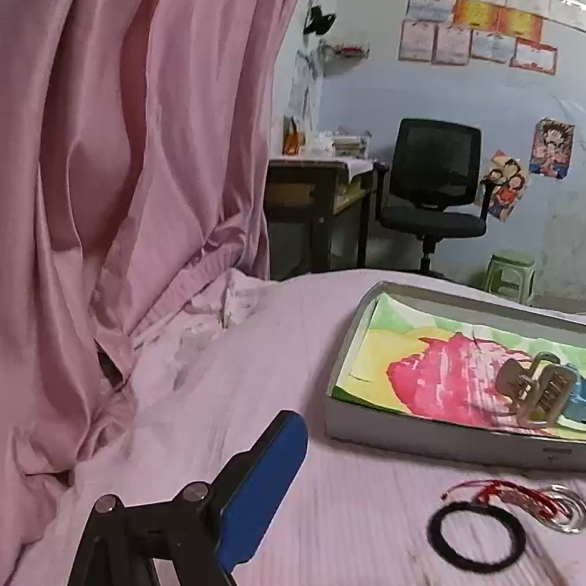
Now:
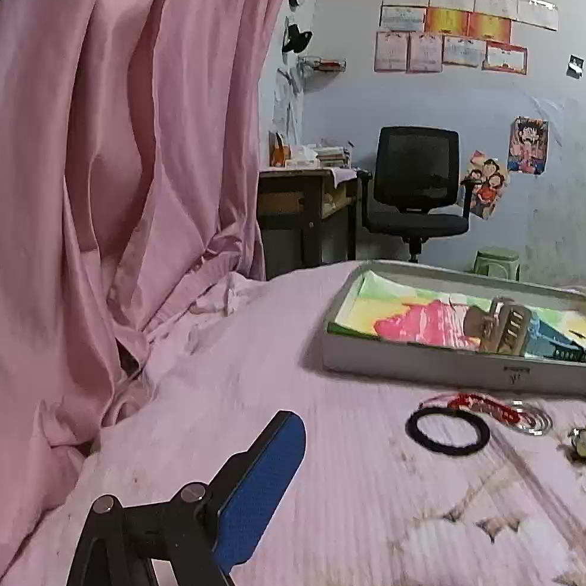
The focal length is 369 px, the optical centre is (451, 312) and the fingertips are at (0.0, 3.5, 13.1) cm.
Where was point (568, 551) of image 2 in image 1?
out of view
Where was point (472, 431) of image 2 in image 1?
[505, 535]
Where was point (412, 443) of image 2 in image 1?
[436, 558]
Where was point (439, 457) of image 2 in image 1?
[468, 579]
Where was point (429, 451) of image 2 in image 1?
[457, 569]
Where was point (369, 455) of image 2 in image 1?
[384, 574]
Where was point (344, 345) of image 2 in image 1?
[351, 414]
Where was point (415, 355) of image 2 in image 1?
[438, 432]
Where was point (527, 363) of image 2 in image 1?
[569, 444]
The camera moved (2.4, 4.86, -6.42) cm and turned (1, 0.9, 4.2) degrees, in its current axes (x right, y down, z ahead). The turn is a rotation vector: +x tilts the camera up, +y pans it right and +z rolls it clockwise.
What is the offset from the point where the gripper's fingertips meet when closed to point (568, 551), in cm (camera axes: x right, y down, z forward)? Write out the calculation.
Match in image 1: out of view, so can't triangulate
Estimated depth ≈ 14.4 cm
Right of the camera ≈ 5.6 cm
Down from the camera ≈ 11.5 cm
Offset = (right, down, depth) − fingertips = (5.6, 11.5, 14.4) − (0.0, 3.5, 13.1) = (5.6, 8.0, 1.3) cm
Between the fingers? no
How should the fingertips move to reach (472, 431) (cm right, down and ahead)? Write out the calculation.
Match in image 1: (505, 535)
Lens distortion: too large to triangulate
Estimated depth ≈ 24.9 cm
Right of the camera ≈ 1.5 cm
Down from the camera ≈ 8.3 cm
Offset = (right, down, depth) − fingertips = (1.5, 8.3, 24.9) − (0.0, 3.5, 13.1) = (1.5, 4.8, 11.8) cm
Between the fingers? no
